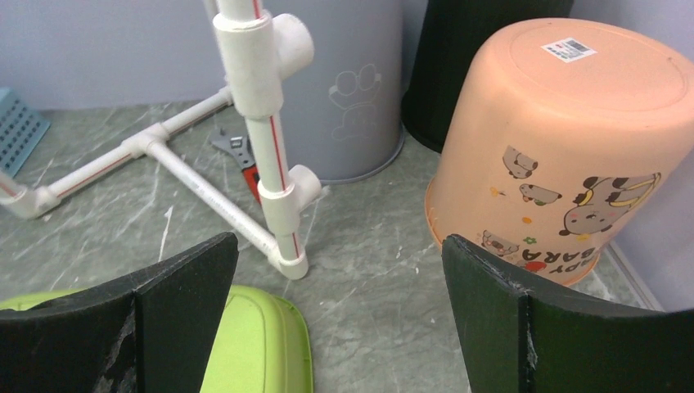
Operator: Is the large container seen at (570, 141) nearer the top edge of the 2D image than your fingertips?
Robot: Yes
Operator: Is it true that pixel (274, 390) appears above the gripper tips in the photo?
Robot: No
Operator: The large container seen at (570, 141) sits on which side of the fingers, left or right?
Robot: Right
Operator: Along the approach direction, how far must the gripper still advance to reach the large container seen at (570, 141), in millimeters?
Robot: Around 133 millimeters
